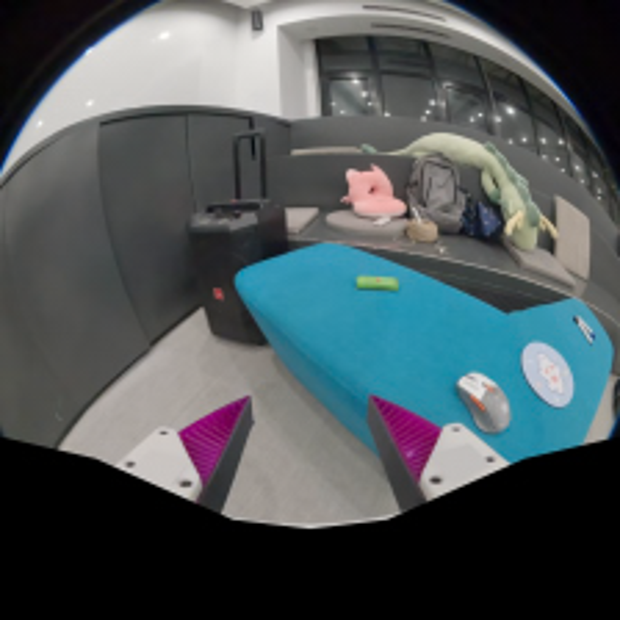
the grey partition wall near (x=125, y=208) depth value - 0.729 m
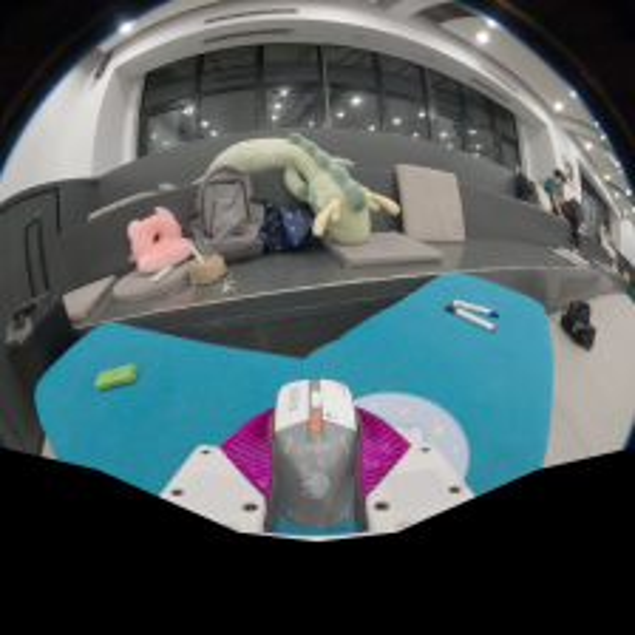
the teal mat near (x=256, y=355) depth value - 0.461 m
